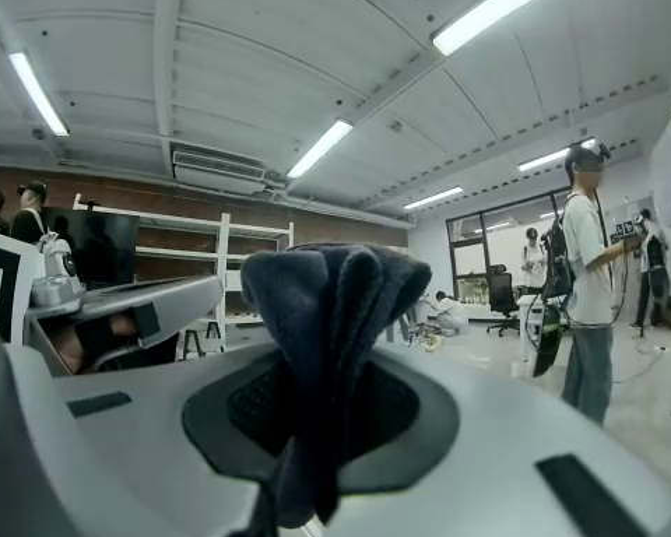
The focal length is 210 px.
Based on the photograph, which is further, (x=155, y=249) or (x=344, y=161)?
(x=344, y=161)

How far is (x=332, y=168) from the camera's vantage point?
3.16 metres

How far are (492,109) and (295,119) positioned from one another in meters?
2.34

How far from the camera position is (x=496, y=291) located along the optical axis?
3.60m

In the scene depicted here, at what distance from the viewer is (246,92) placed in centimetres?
153.4

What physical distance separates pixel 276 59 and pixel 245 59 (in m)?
0.27

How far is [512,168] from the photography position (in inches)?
118.20

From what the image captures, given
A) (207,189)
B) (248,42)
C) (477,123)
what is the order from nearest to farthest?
1. (248,42)
2. (477,123)
3. (207,189)

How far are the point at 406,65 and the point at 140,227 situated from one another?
3881 millimetres

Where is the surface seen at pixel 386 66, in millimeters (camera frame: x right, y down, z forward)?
(483, -1743, 1321)

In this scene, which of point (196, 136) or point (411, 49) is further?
point (196, 136)

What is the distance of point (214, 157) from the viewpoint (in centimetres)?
231.3

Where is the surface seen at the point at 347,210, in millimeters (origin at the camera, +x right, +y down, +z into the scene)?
(250, -1177, 4172)

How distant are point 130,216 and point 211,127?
4.573 ft

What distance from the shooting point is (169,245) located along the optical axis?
2.62 meters

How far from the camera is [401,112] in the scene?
1.92 meters

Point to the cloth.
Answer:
(327,316)

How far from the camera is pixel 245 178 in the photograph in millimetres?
2733
